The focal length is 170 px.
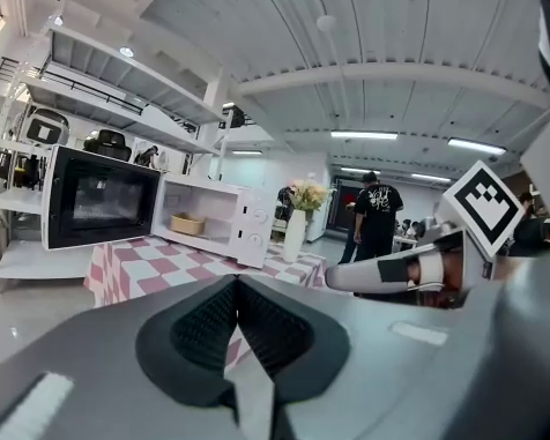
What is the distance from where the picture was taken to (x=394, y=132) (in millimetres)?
2601

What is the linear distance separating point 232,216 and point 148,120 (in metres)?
1.102

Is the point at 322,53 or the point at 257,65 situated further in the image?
the point at 257,65

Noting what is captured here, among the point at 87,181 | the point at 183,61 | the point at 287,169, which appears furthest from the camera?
the point at 287,169

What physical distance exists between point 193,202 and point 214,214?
0.395 ft

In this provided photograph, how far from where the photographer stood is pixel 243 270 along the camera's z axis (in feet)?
1.705

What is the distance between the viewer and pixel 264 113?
3194mm

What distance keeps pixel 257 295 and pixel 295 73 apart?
2.810 meters

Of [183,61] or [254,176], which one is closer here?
[183,61]

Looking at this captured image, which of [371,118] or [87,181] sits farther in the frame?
[371,118]

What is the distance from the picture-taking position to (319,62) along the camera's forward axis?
1.778m

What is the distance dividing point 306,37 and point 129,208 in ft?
7.865

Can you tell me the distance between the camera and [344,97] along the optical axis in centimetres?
217.4

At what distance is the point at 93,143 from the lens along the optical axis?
105.2cm

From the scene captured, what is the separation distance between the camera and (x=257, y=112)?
299.3 cm

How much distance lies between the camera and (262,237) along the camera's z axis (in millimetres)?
522

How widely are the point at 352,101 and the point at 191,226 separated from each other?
10.548ft

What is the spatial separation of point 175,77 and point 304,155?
419.8cm

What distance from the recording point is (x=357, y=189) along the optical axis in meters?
5.097

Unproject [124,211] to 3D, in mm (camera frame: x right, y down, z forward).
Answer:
(-451, -10, 408)

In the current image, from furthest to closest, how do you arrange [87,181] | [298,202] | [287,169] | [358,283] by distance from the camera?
[287,169] → [298,202] → [87,181] → [358,283]

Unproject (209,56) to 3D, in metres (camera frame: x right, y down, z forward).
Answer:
(-0.824, -2.310, 1.687)

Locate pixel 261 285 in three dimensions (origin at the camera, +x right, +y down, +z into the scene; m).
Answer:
(-0.007, 0.037, 0.097)
